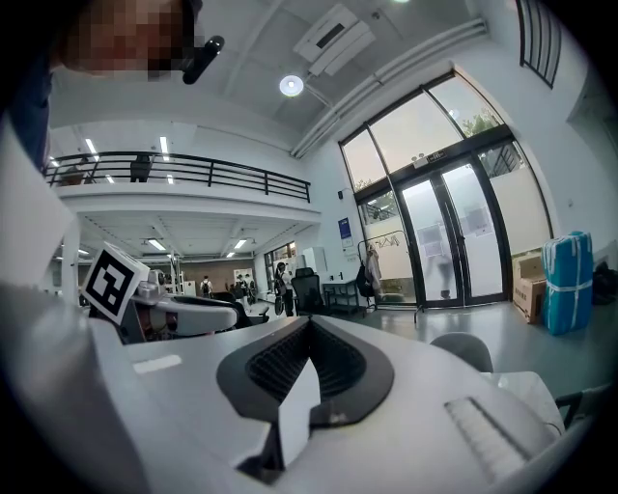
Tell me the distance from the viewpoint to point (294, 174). 3.79 m.
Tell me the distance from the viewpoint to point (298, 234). 4.48 m.
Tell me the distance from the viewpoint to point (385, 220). 2.70 m.
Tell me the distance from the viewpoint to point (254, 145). 3.23 m.
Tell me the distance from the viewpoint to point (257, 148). 3.27 m.
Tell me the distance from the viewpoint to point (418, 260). 2.22 m.
